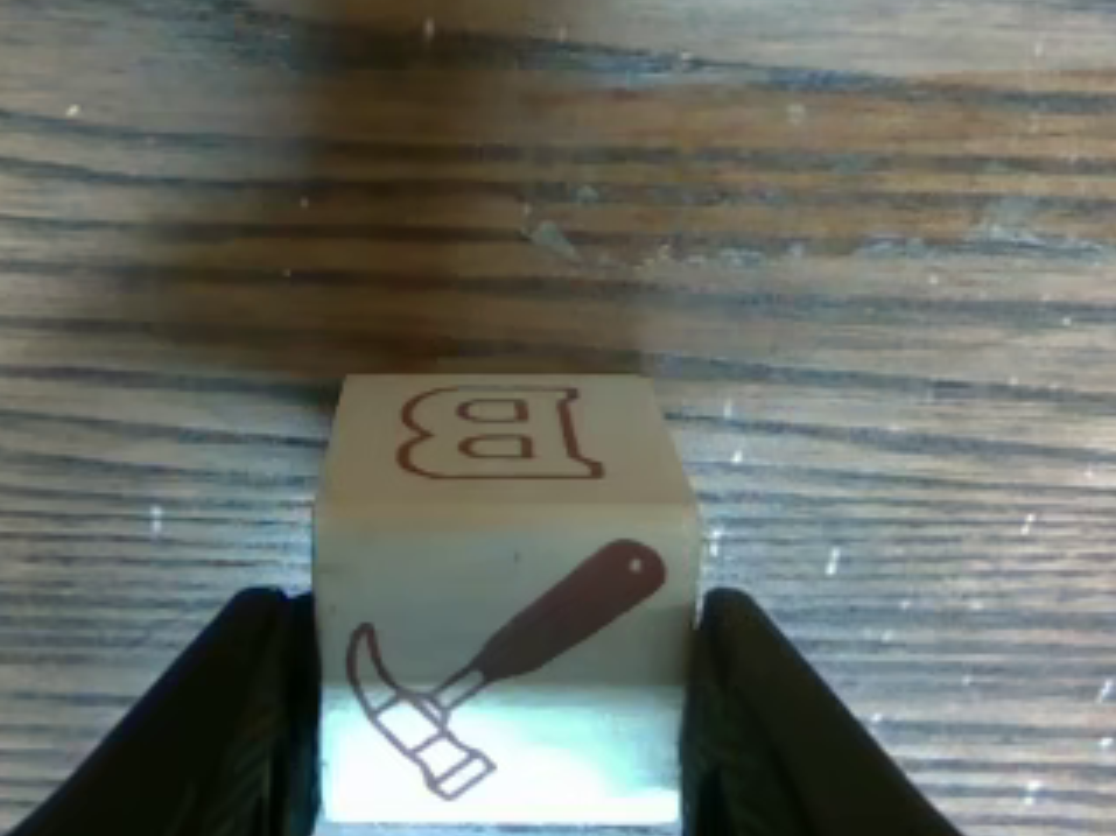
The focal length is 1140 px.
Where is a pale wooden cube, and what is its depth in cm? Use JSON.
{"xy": [509, 512], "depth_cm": 8.6}
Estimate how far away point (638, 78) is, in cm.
10.7
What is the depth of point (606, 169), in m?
0.109
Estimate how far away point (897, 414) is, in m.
0.116
